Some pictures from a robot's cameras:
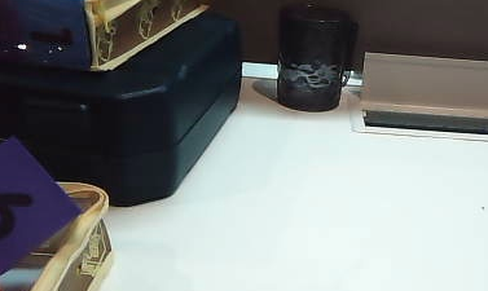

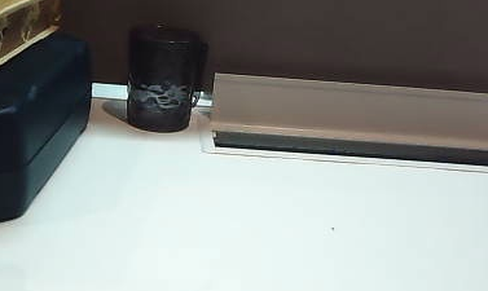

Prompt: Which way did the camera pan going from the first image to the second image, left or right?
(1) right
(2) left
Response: (1) right

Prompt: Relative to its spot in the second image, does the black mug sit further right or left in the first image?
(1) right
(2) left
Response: (1) right

